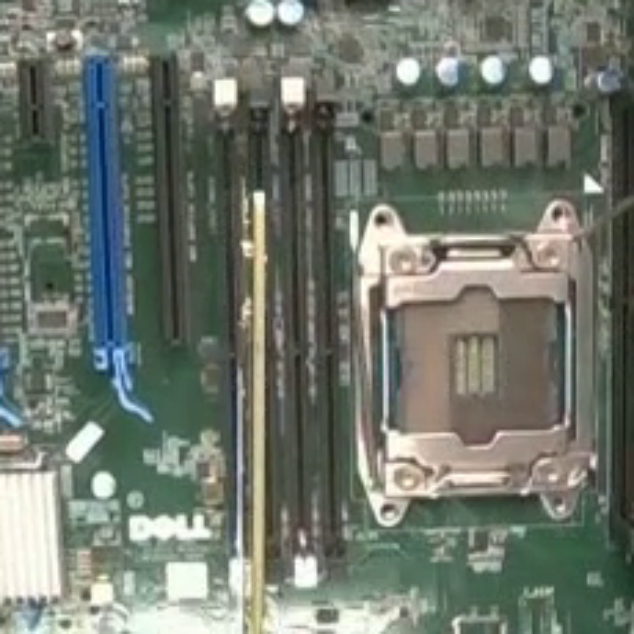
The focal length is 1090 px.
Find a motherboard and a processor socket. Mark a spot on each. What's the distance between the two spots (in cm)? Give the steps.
Motherboard: pixel (436, 128), depth: about 34.4 cm
Processor socket: pixel (472, 340), depth: about 34.9 cm
Difference in the image plane: about 6.8 cm
Depth difference = 34.9 - 34.4 = 0.5 cm
Total distance = sqrt(difference in the image plane^2 + depth difference^2) = sqrt(6.8^2 + 0.5^2) = 6.8 cm
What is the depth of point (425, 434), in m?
0.351
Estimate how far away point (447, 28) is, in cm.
34.2
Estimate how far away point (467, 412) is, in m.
0.351
